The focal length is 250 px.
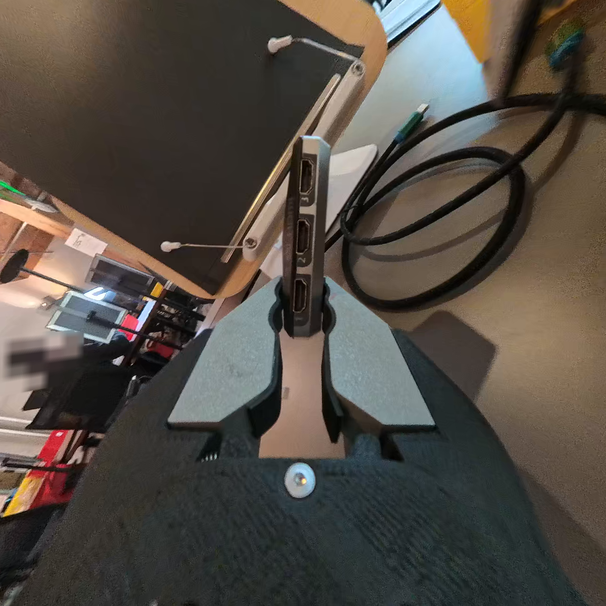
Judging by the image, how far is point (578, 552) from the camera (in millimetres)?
91

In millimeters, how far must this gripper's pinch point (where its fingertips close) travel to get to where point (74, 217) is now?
268

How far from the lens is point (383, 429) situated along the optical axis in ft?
0.21

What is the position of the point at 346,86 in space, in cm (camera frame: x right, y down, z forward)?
(4.0, -20.1, 23.6)

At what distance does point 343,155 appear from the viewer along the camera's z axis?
39.6cm

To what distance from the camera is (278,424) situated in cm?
24.1

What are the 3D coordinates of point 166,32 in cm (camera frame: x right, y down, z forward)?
(-13.8, -27.3, 25.6)

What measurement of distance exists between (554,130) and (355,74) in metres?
0.17

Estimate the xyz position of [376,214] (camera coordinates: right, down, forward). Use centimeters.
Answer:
(7.8, -9.4, 27.2)

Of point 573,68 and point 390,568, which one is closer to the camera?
point 390,568

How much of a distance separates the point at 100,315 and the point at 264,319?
6.408 feet

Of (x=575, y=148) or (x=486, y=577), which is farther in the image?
(x=575, y=148)

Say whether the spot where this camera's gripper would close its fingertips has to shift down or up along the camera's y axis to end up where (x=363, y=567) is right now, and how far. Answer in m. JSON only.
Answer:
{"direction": "down", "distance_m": 0.056}

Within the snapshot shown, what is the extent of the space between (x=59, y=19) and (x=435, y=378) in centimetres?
47.3

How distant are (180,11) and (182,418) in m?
0.39

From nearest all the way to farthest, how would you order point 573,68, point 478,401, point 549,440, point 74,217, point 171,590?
point 171,590 → point 549,440 → point 478,401 → point 573,68 → point 74,217

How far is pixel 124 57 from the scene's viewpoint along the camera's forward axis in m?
0.26

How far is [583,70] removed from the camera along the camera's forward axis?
0.555 ft

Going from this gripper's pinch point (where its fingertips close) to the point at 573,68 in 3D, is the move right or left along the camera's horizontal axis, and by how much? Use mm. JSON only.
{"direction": "right", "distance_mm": 181}

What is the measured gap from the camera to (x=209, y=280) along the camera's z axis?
0.26 m

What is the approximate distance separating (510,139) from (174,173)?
292mm

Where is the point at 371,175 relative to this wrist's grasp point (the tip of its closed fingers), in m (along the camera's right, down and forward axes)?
(0.079, -0.130, 0.137)

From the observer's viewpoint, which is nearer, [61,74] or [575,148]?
[575,148]

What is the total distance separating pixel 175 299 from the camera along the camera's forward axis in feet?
8.81

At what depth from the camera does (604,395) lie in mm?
102

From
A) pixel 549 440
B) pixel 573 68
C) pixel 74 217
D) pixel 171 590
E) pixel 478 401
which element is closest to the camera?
pixel 171 590

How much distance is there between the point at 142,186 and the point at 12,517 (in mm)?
2340
